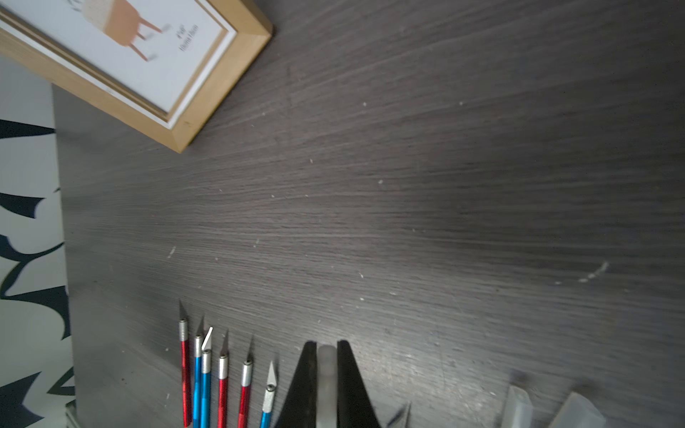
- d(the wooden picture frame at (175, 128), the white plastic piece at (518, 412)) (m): 0.303
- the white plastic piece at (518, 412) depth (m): 0.115
